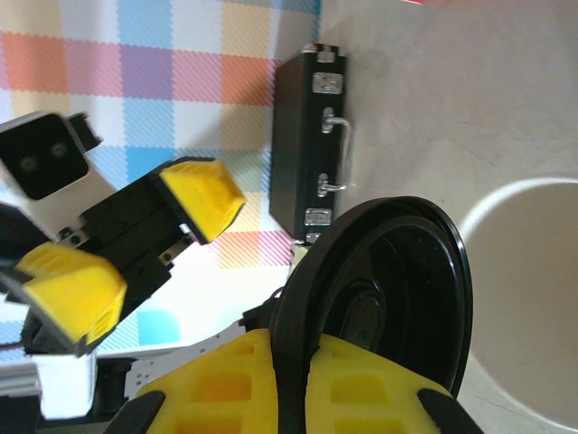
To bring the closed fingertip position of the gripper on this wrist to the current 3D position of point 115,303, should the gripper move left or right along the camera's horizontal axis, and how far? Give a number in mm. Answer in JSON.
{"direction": "left", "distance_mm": 78}

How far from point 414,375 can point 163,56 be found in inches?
27.01

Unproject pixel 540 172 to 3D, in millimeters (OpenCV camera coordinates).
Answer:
(172, -31, 236)

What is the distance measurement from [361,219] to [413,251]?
0.044m

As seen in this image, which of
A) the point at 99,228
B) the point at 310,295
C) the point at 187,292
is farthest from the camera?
the point at 187,292

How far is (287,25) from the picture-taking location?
2.196 feet

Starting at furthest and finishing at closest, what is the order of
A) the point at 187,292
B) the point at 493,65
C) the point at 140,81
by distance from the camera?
the point at 187,292
the point at 140,81
the point at 493,65

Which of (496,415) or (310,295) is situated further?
(496,415)

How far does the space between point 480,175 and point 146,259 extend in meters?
0.262

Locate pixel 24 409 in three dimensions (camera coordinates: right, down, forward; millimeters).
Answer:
(-377, 276, 510)

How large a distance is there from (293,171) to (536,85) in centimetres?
35.5

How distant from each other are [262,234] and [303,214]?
25.0 centimetres

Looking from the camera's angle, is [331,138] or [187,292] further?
[187,292]

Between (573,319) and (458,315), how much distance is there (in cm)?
14.9

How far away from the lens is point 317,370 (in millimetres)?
70

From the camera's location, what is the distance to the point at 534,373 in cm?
24.2

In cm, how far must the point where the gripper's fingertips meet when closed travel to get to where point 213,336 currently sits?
42.0

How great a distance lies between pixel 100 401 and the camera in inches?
18.40

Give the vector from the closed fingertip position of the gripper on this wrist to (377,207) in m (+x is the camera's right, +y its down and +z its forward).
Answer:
(0.024, -0.038, 0.004)

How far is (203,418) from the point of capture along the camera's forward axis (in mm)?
57

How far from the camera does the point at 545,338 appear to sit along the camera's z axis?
9.22 inches

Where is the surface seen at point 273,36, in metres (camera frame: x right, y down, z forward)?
(-0.022, -0.343, 0.668)

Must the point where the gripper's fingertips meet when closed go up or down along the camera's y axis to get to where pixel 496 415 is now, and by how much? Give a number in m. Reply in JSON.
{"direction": "down", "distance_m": 0.118}

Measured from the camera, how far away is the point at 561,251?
0.733 ft

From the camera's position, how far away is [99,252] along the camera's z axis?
225 millimetres

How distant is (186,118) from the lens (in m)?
0.666

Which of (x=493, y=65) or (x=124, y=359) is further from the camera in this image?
(x=124, y=359)
